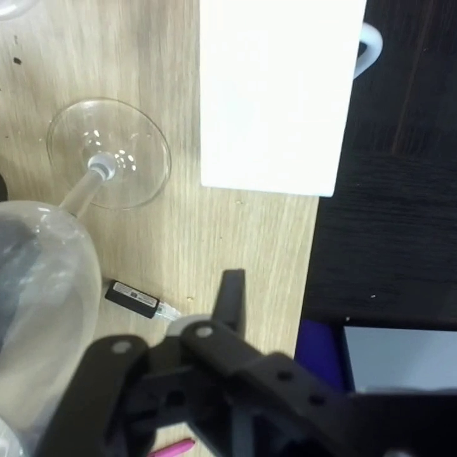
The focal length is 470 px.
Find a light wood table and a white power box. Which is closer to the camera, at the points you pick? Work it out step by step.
Light wood table: at (262, 253), depth ≈ 35.1 cm
White power box: at (275, 96), depth ≈ 22.7 cm
Depths: 22.7 < 35.1
Answer: white power box
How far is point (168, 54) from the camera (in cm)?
27.4
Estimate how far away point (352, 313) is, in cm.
132.6
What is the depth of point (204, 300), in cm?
37.5
